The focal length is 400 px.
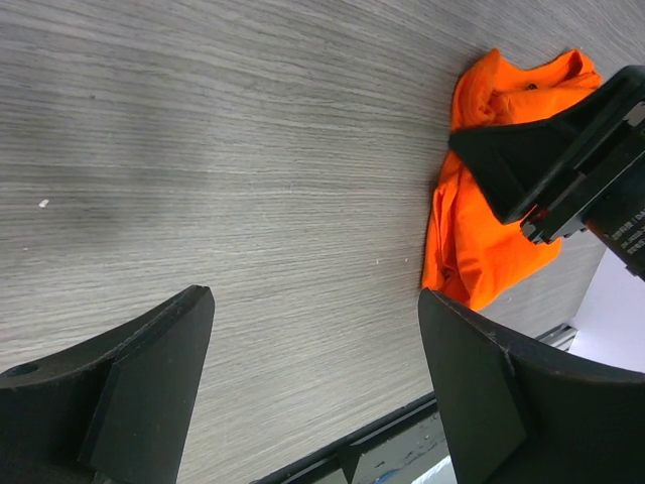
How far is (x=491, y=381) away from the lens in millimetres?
86

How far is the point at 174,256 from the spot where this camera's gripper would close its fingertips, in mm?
77

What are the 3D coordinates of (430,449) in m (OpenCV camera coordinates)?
(0.137, 0.262, 0.502)

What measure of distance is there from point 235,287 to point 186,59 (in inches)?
4.46

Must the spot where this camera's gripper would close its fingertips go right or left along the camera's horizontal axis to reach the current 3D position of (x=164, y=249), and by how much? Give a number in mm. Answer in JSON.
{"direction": "left", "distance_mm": 69}

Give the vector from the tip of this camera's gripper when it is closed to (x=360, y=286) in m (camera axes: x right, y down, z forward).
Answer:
(0.030, 0.012, 0.135)

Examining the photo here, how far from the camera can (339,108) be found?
214 mm

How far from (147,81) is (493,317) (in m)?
0.451

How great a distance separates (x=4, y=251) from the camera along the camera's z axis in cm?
14.2

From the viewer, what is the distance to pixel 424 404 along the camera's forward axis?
46.2 cm

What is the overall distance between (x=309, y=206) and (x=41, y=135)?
5.07 inches

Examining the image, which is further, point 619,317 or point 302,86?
point 619,317

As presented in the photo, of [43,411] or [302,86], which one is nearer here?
[43,411]

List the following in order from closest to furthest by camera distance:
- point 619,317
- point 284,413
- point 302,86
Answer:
point 302,86
point 284,413
point 619,317

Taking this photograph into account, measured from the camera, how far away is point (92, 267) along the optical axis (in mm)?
164

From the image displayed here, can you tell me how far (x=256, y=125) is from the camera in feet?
0.614

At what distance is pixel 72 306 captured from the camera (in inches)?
6.47

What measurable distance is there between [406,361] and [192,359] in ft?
0.944

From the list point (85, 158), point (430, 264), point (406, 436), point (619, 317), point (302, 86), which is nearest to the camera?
point (85, 158)

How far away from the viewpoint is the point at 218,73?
0.547ft

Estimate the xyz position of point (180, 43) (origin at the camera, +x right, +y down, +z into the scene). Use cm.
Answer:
(-5.6, -7.8, 15.3)

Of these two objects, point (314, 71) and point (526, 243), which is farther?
point (526, 243)

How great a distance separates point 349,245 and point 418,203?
2.72 inches

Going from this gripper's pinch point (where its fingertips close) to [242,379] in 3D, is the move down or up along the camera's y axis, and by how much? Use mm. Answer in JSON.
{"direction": "down", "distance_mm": 66}

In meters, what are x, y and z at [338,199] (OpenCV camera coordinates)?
(0.009, -0.027, 0.239)

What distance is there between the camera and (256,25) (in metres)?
0.169

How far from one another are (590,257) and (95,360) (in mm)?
764
